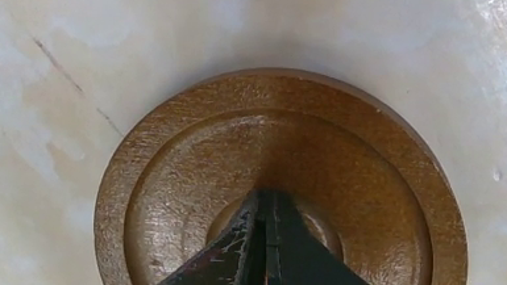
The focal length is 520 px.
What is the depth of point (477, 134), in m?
0.140
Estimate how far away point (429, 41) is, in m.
0.136
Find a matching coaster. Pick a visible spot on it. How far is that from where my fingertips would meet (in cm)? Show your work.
Where the fingertips would meet: pixel (268, 199), depth ≈ 14.9 cm
Matching coaster: pixel (295, 145), depth ≈ 14.2 cm
Ahead = object depth - fingertip depth = 14.2 - 14.9 = -0.7 cm
Right of the fingertips ≈ 0.8 cm
Down from the fingertips ≈ -1.6 cm
Straight-line distance = √(ahead² + right² + down²) = √((-0.7)² + 0.8² + (-1.6)²) = 1.9 cm
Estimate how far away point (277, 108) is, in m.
0.139
